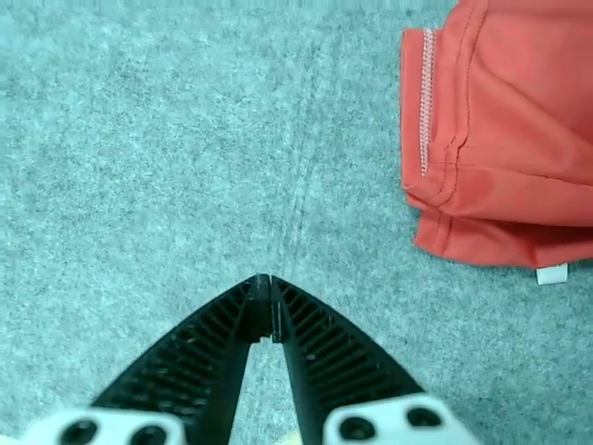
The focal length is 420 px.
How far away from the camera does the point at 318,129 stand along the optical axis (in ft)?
0.842

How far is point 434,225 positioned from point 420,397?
171 millimetres

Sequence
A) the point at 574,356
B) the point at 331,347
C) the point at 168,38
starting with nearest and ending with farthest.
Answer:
1. the point at 331,347
2. the point at 574,356
3. the point at 168,38

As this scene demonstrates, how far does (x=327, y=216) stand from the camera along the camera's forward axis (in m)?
0.256

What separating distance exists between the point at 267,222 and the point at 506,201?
13.3cm

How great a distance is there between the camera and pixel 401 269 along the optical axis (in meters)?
0.248

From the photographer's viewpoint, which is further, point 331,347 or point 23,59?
point 23,59

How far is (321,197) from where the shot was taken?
0.256 metres

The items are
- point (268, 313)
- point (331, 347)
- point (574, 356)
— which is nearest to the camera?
point (331, 347)

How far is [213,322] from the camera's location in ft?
0.354

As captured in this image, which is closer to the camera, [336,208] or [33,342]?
[336,208]

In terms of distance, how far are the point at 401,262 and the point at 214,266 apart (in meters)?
0.116

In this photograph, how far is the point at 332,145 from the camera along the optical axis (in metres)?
0.255

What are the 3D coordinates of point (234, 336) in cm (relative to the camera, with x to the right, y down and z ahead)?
(-1.3, 2.9, 10.3)

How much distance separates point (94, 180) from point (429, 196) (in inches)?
8.38

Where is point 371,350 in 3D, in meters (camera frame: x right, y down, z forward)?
(0.019, 0.030, 0.096)

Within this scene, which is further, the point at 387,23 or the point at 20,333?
the point at 20,333

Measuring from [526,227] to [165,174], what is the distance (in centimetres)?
21.5

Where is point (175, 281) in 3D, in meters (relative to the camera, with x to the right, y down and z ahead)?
(-0.072, 0.042, 0.274)

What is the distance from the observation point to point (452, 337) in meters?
0.243

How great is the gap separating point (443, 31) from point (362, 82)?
0.167ft

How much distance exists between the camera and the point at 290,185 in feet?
0.853

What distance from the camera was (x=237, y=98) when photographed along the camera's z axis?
0.265 meters
